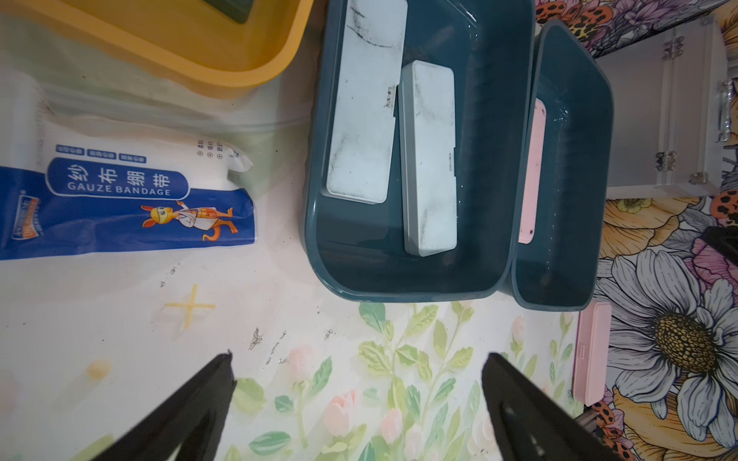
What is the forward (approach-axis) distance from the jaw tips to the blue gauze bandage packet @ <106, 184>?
7.9 centimetres from the fingertips.
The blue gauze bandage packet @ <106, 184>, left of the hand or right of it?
I'm going with left.
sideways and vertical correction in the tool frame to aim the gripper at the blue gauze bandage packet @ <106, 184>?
It's 14.6 centimetres to the left and 3.9 centimetres up.
